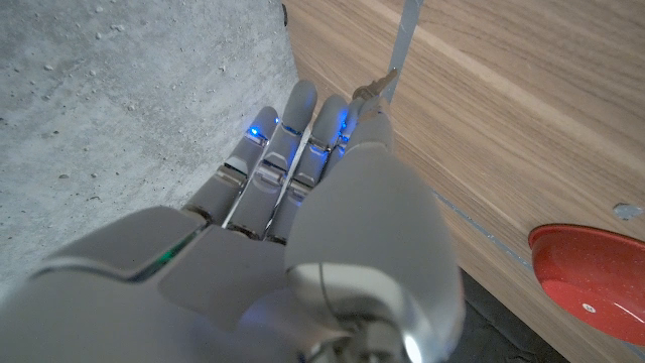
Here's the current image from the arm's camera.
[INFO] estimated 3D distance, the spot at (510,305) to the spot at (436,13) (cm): 67.8
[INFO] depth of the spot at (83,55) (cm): 23.4
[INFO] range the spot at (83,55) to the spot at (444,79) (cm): 39.0
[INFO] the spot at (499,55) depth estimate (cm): 19.7
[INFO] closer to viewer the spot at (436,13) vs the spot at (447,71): spot at (436,13)
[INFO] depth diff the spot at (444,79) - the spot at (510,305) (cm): -31.9
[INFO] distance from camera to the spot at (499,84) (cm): 21.4
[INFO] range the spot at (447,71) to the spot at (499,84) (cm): 5.0
